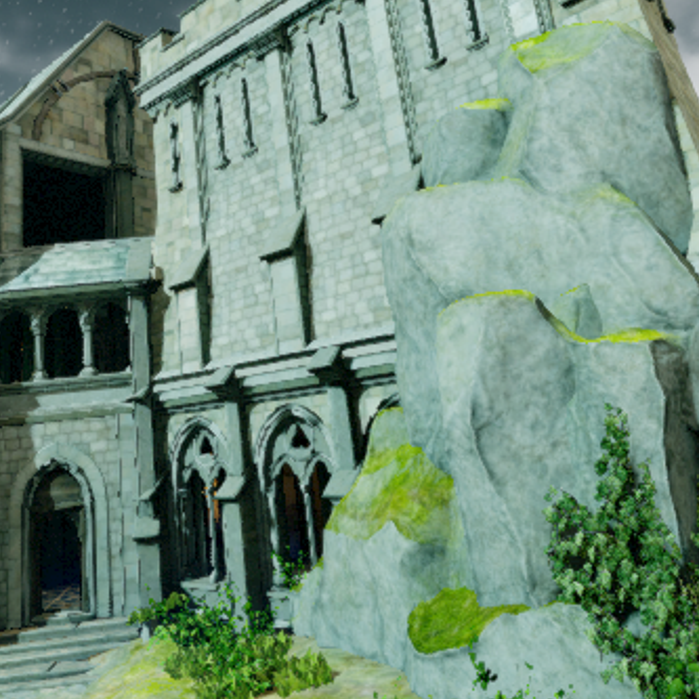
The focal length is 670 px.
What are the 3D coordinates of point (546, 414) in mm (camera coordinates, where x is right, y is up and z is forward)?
(2616, -795, 9711)

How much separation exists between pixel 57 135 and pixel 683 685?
2188 cm

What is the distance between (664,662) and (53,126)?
21752 mm

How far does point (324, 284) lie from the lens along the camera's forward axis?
15120 millimetres

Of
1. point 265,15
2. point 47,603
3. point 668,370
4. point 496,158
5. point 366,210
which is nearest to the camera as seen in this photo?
point 668,370

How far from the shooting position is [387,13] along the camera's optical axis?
46.7 feet

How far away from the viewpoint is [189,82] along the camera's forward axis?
1785cm

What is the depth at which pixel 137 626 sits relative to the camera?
1736 cm

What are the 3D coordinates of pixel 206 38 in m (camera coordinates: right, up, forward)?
(-4.08, 8.91, 17.82)

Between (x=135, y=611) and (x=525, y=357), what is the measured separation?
12259 mm

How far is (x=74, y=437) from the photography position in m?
18.0

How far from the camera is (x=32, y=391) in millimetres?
18060

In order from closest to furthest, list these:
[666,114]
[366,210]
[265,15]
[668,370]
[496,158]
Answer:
[668,370] → [666,114] → [496,158] → [366,210] → [265,15]

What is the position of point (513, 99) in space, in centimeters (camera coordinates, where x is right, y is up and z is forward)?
(293, 454, 1193)

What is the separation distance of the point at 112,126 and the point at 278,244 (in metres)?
11.8

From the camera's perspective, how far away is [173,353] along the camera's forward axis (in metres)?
18.1

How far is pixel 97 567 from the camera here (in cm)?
1776

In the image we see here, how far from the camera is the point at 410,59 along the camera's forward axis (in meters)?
14.1

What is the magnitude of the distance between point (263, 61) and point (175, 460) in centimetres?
1082

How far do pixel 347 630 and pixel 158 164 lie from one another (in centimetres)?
1363

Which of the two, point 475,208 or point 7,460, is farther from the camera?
point 7,460

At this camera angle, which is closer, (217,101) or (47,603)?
(217,101)

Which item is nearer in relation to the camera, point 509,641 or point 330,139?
point 509,641
